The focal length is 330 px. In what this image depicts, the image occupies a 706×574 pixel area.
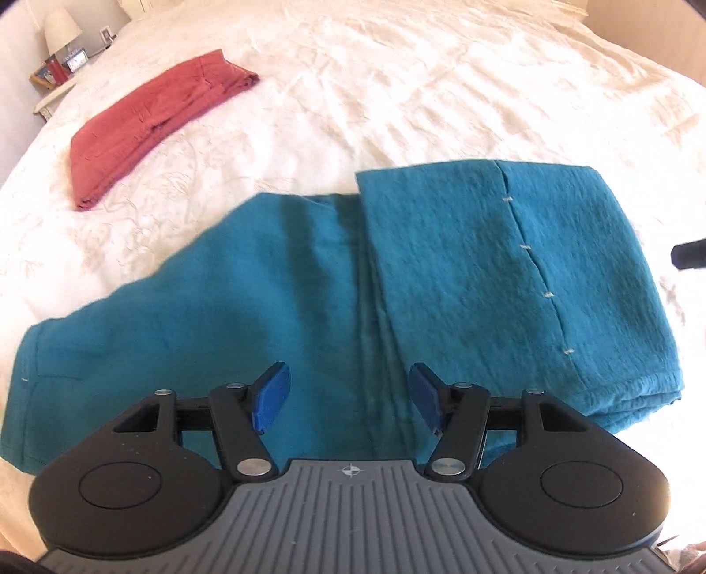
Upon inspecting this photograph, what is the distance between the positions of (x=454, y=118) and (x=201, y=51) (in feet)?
1.800

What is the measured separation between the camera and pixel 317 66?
1.308ft

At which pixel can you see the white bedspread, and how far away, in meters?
[419, 87], 0.363 meters

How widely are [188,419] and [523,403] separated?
10.1cm

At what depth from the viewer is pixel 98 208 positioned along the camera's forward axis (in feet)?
1.004

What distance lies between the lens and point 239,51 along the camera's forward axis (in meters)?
0.467

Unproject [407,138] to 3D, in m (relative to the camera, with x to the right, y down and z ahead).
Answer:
(0.059, -0.166, 0.318)

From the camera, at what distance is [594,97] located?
1.185ft

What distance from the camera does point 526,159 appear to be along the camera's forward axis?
11.79 inches

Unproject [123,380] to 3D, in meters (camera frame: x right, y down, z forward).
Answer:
(-0.172, 0.064, 0.198)

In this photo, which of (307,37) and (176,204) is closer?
(176,204)

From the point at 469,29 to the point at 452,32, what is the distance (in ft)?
0.195

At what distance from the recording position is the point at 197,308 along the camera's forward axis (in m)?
0.217

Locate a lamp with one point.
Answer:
(57, 47)

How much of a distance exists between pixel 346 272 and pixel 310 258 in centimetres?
2.8

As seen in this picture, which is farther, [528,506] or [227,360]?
[227,360]

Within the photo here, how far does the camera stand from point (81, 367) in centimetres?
20.5

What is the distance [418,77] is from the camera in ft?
1.231

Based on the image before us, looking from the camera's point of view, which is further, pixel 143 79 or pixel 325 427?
pixel 143 79
